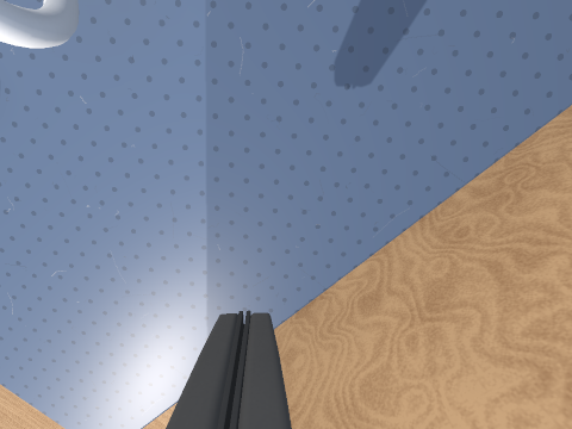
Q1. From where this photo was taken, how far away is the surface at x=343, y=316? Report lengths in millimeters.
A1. 322 mm

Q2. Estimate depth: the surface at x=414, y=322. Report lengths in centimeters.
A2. 25.2 cm

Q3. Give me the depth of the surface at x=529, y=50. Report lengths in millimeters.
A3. 131 mm

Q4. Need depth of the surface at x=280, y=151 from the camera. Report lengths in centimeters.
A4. 14.1 cm

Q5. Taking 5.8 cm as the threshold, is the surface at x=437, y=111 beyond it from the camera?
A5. Yep

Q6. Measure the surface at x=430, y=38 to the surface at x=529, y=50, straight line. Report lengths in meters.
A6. 0.043 m

